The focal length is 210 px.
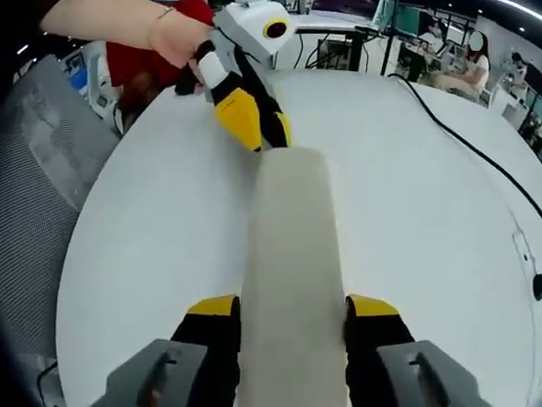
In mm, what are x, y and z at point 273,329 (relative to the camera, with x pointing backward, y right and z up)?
(-88, 0, -62)

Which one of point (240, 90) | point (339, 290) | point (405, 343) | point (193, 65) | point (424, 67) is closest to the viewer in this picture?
point (405, 343)

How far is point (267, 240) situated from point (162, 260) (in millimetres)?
98

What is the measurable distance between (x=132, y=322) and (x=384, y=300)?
19.7 cm

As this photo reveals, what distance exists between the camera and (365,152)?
20.9 cm

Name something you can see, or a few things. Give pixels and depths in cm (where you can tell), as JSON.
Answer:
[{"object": "cutlery case", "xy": [292, 270], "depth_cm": 10.9}, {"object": "white round table", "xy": [434, 231], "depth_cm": 14.3}, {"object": "black cable", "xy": [517, 183]}]

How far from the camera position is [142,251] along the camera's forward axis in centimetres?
15.8

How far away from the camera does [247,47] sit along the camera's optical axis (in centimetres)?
17.1

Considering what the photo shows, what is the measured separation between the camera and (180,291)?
13.6cm

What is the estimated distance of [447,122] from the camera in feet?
0.850

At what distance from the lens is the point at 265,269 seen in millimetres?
110

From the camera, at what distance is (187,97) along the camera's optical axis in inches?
13.77

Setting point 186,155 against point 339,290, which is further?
point 186,155

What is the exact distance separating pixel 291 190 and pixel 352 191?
0.068 meters

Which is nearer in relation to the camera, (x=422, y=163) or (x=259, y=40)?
(x=259, y=40)

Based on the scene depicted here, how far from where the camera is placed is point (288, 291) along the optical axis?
101 mm

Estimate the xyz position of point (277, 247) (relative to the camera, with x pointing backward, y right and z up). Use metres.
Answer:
(-0.118, 0.004, -0.026)

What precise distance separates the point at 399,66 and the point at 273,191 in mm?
2538
